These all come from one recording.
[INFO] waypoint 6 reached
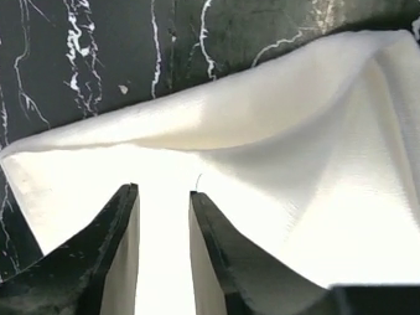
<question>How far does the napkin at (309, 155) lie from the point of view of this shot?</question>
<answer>6.7 inches</answer>
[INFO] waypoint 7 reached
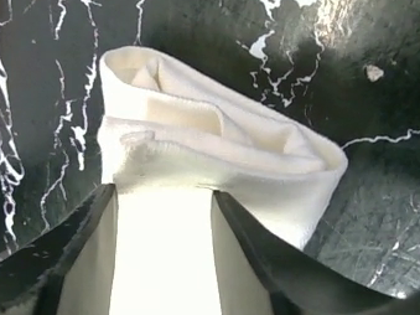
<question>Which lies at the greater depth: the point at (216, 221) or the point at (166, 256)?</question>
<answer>the point at (166, 256)</answer>
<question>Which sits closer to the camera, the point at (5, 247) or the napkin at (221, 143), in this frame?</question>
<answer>the napkin at (221, 143)</answer>
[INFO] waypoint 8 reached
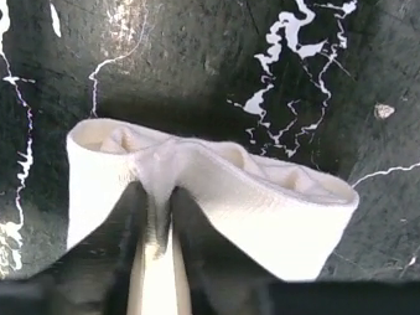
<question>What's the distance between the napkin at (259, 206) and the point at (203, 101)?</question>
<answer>1.4 inches</answer>
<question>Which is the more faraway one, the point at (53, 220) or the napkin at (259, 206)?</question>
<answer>the point at (53, 220)</answer>
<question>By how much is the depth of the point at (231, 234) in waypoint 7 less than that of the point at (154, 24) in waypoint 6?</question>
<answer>3.4 inches</answer>
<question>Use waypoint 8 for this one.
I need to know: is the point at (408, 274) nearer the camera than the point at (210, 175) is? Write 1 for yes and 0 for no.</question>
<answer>0</answer>
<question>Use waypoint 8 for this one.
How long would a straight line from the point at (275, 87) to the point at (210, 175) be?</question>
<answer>1.3 inches</answer>
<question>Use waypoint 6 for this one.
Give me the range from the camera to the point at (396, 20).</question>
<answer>5.5 inches</answer>
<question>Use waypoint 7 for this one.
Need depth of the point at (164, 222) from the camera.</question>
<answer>6.6 inches</answer>
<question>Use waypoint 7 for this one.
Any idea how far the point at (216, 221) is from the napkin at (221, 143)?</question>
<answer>1.0 inches</answer>
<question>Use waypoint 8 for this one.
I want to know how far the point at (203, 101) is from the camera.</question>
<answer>6.0 inches</answer>
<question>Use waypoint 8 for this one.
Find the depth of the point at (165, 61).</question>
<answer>5.8 inches</answer>
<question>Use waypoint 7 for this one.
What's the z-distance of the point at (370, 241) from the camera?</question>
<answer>6.4 inches</answer>
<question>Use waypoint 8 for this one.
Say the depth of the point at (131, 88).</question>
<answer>6.0 inches</answer>
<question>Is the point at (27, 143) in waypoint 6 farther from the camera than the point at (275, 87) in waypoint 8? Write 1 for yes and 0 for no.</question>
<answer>1</answer>
